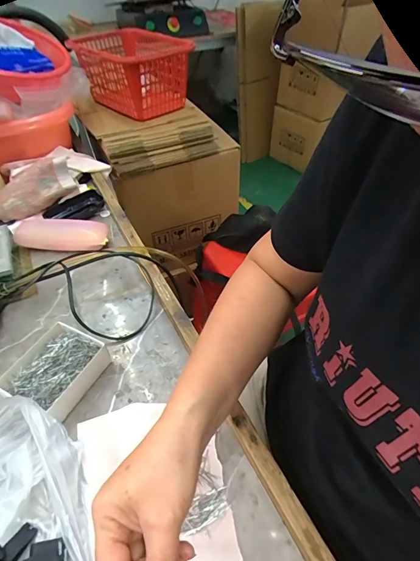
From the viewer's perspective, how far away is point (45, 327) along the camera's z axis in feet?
1.586

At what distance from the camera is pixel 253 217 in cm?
78.9

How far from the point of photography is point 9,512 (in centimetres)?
32.0

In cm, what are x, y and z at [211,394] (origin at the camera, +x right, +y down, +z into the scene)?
(0.1, 9.4, 28.6)

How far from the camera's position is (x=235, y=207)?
3.095 feet

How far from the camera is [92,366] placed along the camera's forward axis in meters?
0.407

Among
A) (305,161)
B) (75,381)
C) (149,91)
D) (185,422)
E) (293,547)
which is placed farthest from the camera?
(305,161)

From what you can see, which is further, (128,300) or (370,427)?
(128,300)

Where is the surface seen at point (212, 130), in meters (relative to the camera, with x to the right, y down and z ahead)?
(0.005, -0.342, 0.793)

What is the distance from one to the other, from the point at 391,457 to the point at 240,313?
6.60 inches

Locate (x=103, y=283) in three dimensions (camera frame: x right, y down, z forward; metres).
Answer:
(-0.167, 0.004, 0.544)

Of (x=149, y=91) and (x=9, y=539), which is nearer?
(x=9, y=539)

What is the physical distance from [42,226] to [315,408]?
497mm

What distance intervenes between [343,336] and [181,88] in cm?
76.0

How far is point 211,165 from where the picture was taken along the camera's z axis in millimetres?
832

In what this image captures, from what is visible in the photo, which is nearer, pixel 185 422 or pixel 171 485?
pixel 171 485

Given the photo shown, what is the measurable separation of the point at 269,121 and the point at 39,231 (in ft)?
6.105

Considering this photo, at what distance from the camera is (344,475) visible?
0.951ft

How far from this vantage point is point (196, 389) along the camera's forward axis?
0.934 ft

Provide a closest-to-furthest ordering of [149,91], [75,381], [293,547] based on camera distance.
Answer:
1. [293,547]
2. [75,381]
3. [149,91]

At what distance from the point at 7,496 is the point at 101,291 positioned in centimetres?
28.0

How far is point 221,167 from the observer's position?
0.848 m

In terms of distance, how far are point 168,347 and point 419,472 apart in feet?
1.009
